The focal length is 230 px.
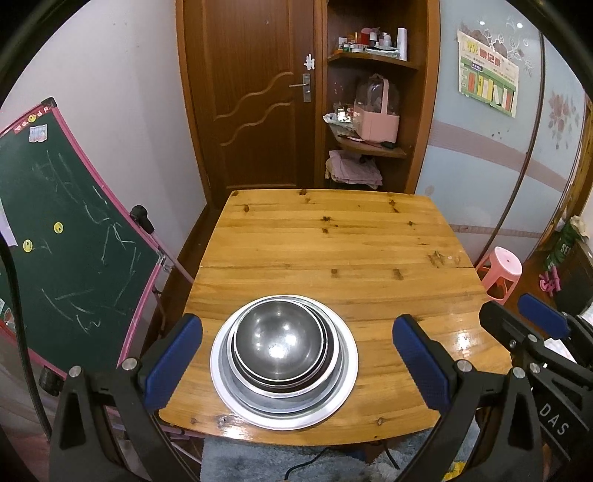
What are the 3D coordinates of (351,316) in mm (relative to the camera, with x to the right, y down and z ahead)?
(100, 117, 385)

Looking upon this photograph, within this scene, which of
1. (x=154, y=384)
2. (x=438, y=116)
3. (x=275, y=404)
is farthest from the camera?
(x=438, y=116)

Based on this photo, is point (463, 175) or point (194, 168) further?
point (194, 168)

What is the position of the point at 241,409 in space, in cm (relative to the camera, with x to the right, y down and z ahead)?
(-7.5, 22.3, 25.7)

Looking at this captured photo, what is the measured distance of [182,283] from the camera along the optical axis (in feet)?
4.142

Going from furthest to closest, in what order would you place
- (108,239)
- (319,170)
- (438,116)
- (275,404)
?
1. (319,170)
2. (438,116)
3. (108,239)
4. (275,404)

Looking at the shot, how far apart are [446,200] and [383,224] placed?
67.5 centimetres

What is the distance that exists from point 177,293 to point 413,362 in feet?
4.481

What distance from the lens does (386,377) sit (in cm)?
30.0

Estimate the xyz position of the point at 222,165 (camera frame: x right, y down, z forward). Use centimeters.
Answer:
(-53.0, -62.2, 153.4)

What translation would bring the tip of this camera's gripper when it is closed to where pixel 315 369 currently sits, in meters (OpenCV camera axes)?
(0.024, 0.108, 0.116)

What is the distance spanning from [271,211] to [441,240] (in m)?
0.471

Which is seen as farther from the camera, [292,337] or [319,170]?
[319,170]

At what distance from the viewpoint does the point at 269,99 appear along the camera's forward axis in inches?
47.18

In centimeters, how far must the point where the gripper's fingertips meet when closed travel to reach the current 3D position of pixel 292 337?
16.5

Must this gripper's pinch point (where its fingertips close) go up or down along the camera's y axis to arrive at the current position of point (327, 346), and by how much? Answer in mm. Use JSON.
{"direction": "down", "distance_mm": 85}

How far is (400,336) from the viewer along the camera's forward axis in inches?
3.91

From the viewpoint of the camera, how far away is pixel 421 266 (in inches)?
18.22

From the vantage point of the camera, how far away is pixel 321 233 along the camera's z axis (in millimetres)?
545

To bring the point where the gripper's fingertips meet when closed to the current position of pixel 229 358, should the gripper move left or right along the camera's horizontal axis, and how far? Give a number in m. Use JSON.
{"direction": "left", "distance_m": 0.088}

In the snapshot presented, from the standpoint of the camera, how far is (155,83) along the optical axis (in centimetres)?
80.5

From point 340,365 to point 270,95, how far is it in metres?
1.454

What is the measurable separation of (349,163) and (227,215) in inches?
35.57

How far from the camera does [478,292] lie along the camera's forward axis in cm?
39.6

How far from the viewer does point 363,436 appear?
236mm

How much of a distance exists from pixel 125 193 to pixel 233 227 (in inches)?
26.36

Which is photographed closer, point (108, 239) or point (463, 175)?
point (108, 239)
